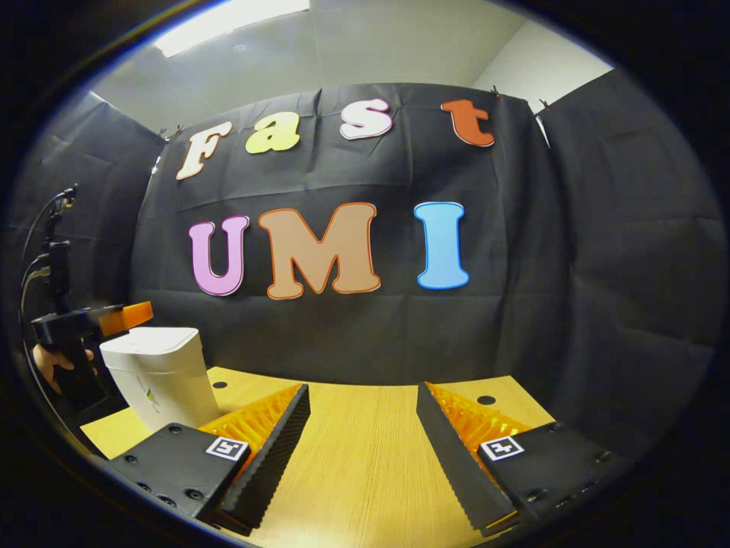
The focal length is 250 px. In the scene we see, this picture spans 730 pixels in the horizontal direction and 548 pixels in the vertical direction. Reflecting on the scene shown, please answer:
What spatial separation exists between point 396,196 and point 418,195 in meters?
0.066

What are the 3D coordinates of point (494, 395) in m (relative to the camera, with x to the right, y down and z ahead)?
(0.372, 0.376, 0.558)

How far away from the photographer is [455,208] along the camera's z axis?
69.7 centimetres

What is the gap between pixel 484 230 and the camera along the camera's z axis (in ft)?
2.250

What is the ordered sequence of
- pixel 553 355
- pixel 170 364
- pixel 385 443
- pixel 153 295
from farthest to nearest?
pixel 153 295
pixel 553 355
pixel 385 443
pixel 170 364

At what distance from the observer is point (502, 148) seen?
0.700 m

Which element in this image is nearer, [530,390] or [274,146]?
[530,390]

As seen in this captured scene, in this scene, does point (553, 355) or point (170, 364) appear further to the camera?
point (553, 355)

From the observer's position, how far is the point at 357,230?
710 mm

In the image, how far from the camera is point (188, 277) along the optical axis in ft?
2.505

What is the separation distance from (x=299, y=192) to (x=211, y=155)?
1.836 ft

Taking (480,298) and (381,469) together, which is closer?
(381,469)

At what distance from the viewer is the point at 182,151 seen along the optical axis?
875mm

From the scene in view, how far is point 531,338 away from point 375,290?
0.541 meters

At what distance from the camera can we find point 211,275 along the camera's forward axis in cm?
75.0

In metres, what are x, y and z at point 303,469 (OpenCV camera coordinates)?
(-0.114, 0.401, 0.311)

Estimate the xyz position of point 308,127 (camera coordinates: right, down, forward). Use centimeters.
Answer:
(-20.7, -63.7, 78.2)

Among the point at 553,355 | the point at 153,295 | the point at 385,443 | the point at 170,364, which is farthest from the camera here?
the point at 153,295

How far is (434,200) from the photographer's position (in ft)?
2.315

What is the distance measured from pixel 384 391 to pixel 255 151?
1.058m

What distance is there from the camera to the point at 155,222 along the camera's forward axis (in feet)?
2.679

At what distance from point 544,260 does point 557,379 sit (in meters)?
0.497

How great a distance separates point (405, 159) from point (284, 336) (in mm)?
740
